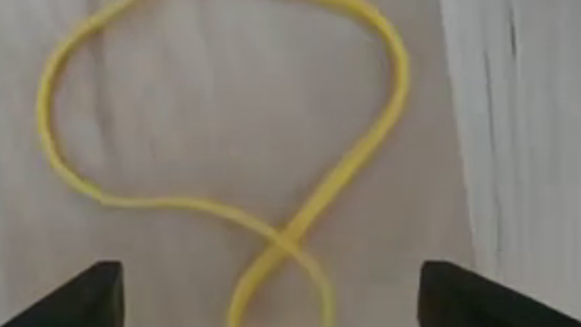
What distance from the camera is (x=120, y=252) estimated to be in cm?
14.6

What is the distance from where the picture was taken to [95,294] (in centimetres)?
8.9

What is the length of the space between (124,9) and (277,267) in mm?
65

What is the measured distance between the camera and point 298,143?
0.150 m

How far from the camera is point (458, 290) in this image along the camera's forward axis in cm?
9.8

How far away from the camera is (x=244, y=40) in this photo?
0.148 metres

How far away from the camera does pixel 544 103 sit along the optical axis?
157mm

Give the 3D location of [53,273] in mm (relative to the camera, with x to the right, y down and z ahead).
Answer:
(-52, 24, 144)

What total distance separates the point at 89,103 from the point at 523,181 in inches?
3.82

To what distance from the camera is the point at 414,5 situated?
0.153 meters

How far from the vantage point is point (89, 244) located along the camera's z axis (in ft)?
0.475

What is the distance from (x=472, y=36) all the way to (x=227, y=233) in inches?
2.71

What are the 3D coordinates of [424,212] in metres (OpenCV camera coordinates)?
(0.029, 0.011, 0.154)
